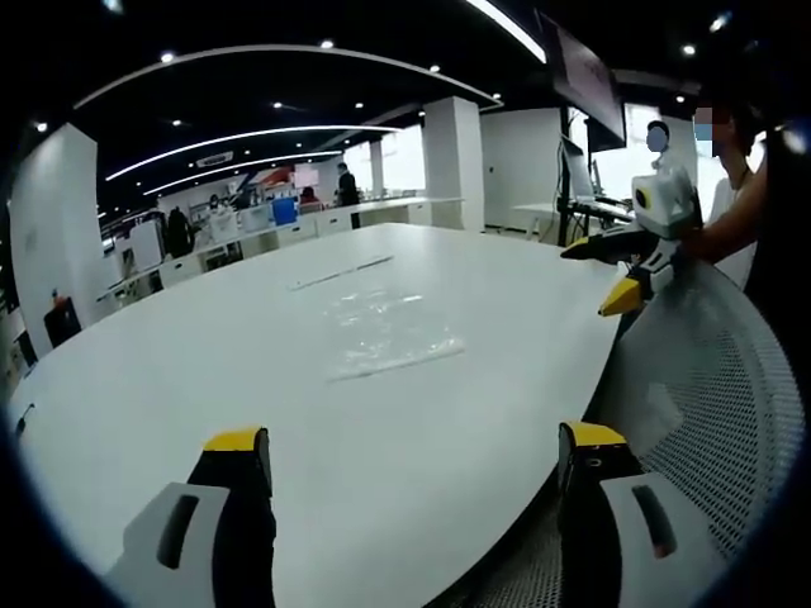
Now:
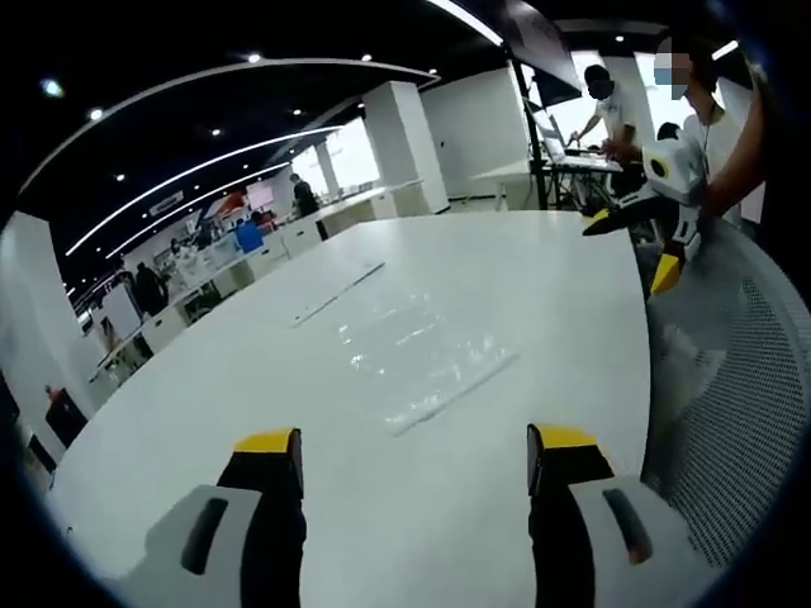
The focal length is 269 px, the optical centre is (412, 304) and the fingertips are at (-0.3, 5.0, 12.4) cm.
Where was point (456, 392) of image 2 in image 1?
[396, 363]
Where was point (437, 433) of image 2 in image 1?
[367, 390]
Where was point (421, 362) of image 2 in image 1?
[383, 338]
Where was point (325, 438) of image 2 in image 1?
[281, 384]
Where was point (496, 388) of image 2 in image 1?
[434, 369]
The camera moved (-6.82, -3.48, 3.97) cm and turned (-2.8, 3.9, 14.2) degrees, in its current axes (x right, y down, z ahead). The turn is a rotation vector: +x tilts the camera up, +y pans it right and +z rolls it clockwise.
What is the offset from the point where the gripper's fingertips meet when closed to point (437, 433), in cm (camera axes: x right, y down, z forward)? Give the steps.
Same point in image 1: (367, 390)
Lens distortion: small
With the camera's turn undone = (367, 390) rotated by (2.8, -3.9, -14.2) degrees = (370, 387)
Disparity in x = 370 - 437 = -67 px
Pixels from centre = 370 - 412 = -42 px
Depth = (focal length * move right - pixels from centre * move ahead) / disparity = (269 * (-6.82) - (-42) * 3.97) / (-67) = (-1834.58 - (-166.74)) / (-67) = -1667.84 / (-67) = 24.9 cm
Right of the camera: about 2.6 cm
Down from the camera: about 13.1 cm
From the fingertips = (right, down, depth) - fingertips = (2.6, 13.1, 24.9) - (-0.3, 5.0, 12.4) = (2.9, 8.1, 12.5) cm
If I closed now, would that point be between the fingertips? no
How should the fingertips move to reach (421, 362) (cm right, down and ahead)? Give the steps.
Same point in image 1: (383, 338)
Lens distortion: small
With the camera's turn undone = (383, 338) rotated by (2.8, -3.9, -14.2) degrees = (372, 333)
Disparity in x = 372 - 421 = -49 px
Pixels from centre = 372 - 412 = -40 px
Depth = (focal length * move right - pixels from centre * move ahead) / disparity = (269 * (-6.82) - (-40) * 3.97) / (-49) = (-1834.58 - (-158.8)) / (-49) = -1675.78 / (-49) = 34.2 cm
Right of the camera: about 1.2 cm
Down from the camera: about 7.5 cm
From the fingertips = (right, down, depth) - fingertips = (1.2, 7.5, 34.2) - (-0.3, 5.0, 12.4) = (1.5, 2.5, 21.8) cm
If I closed now, would that point be between the fingertips? no
